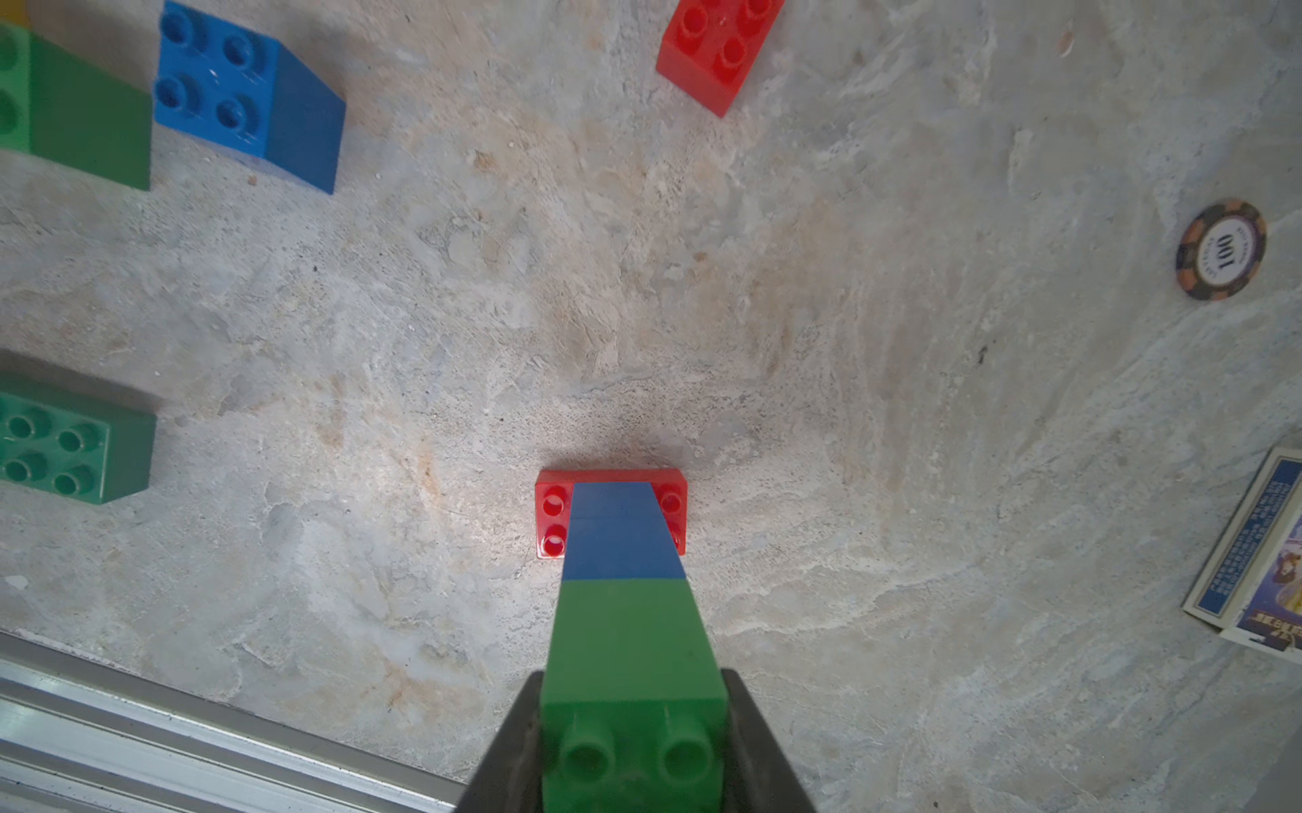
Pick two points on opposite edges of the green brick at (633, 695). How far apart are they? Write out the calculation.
Physical span ≈ 3.0 cm
Opposite edges: (541, 695), (726, 695)
Span in pixels = 726 - 541 = 185 px
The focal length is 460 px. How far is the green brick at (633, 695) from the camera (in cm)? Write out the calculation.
Depth = focal length × physical span / span in pixels = 460 × 3.0 / 185 = 7.5 cm
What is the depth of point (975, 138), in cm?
18.4
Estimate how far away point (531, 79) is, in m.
0.166
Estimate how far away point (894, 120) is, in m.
0.180
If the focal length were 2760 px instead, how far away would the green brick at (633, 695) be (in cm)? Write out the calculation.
Depth = focal length × physical span / span in pixels = 2760 × 3.0 / 185 = 44.8 cm
